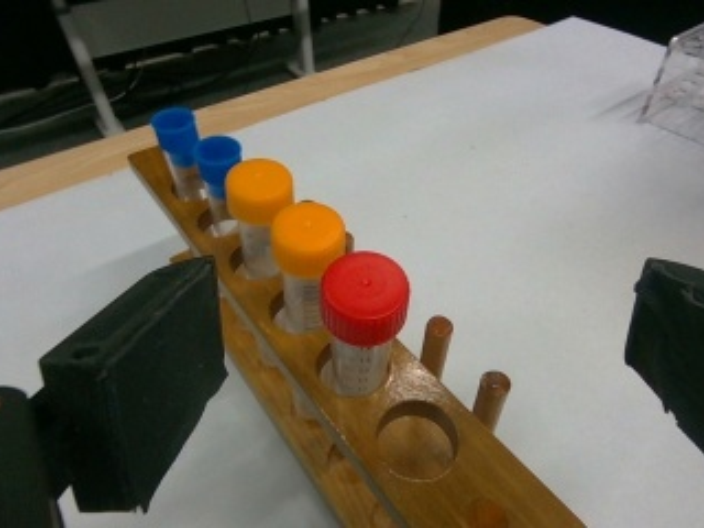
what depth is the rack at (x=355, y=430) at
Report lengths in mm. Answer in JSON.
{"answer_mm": 134}
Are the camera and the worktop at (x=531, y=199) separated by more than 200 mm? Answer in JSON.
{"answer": true}
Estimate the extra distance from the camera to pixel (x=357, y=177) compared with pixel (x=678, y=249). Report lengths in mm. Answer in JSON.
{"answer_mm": 69}
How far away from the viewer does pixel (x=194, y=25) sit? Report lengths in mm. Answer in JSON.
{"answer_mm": 1632}
